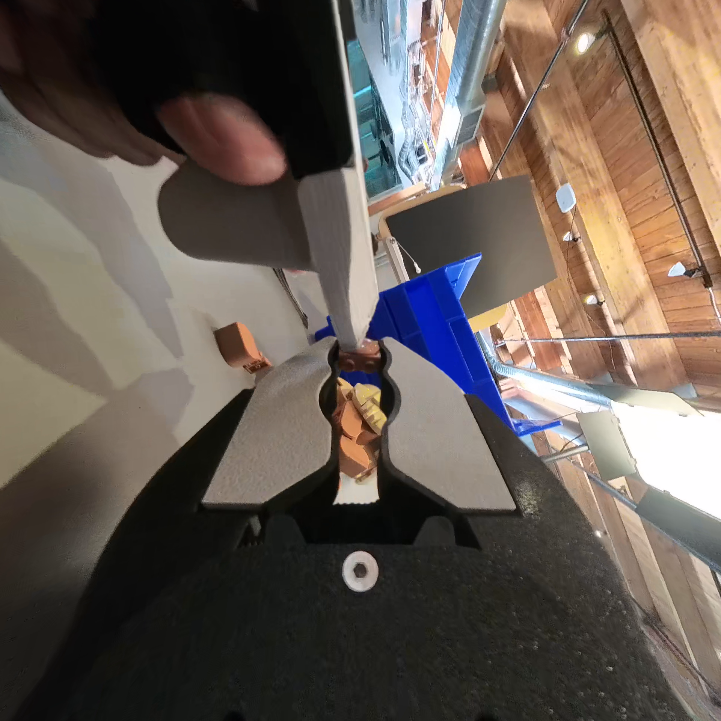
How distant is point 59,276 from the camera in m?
0.106

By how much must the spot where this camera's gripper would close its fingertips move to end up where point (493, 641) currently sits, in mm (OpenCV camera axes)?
(19, 48, -101)

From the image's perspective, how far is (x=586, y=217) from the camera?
3.084 m

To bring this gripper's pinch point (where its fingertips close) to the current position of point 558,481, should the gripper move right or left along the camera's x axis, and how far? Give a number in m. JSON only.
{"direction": "right", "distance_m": 0.046}

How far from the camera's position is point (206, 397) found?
6.11 inches

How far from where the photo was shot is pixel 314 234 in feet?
0.260

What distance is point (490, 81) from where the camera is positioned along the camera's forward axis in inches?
166.69

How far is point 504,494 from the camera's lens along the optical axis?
2.63 inches

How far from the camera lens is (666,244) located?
2744mm

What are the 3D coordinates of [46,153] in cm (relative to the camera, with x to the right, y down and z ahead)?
(-12.4, -8.2, 12.0)

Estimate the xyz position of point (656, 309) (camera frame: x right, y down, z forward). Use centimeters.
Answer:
(298.0, -50.8, 304.0)

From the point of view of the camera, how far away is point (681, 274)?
8.386 ft

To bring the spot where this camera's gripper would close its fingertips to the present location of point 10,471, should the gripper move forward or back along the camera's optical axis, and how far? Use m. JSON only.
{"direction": "back", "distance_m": 0.068}

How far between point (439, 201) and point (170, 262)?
678 millimetres

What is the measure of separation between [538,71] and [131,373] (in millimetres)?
4548

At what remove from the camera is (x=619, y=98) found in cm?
264.9

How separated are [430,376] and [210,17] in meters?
0.101

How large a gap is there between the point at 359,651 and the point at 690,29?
3.392 meters

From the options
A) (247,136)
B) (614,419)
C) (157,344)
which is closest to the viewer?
(247,136)

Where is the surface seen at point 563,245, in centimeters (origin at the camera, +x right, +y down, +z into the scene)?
(279.5, -158.5, 416.6)

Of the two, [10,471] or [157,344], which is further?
[157,344]

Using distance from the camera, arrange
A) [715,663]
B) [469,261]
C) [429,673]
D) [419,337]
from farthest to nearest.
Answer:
1. [715,663]
2. [469,261]
3. [419,337]
4. [429,673]

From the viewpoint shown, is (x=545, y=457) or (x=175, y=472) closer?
(x=175, y=472)

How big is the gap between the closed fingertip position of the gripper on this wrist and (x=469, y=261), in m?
0.282

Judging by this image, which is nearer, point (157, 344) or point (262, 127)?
point (262, 127)

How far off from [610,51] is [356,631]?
423.1 cm

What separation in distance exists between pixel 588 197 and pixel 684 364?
1932 mm
